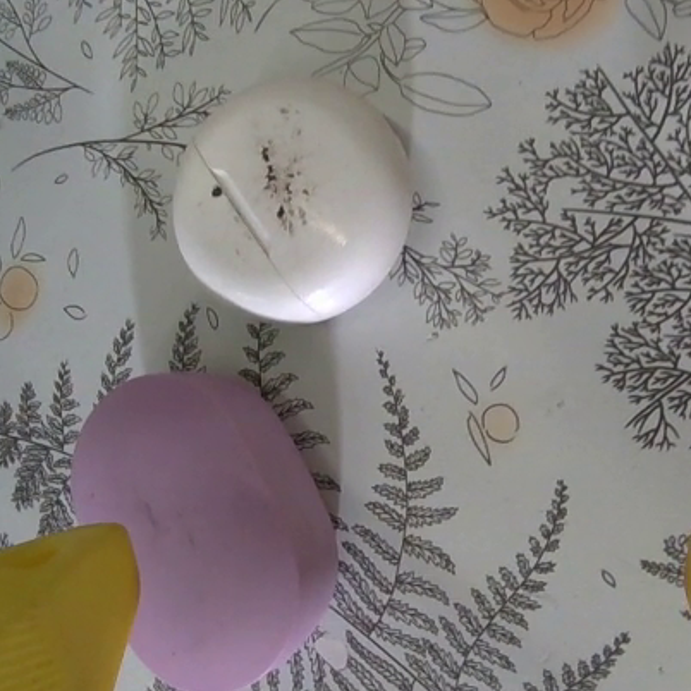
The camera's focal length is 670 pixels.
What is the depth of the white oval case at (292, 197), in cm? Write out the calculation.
True size ≈ 4.7 cm
Opposite edges: (292, 79), (292, 322)
Size in the image = 322 - 79 = 243 px
Distance from the camera = focal length · true size / size in the image = 670 · 4.7 / 243 = 13.0 cm
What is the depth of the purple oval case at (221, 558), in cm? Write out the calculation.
True size ≈ 5.8 cm
Opposite edges: (143, 377), (269, 669)
Size in the image = √((269 - 143)² + (669 - 377)²) = 318 px
Distance from the camera = focal length · true size / size in the image = 670 · 5.8 / 318 = 12.2 cm
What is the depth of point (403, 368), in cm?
13.7
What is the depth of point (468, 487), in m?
0.130
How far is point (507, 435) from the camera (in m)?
0.129
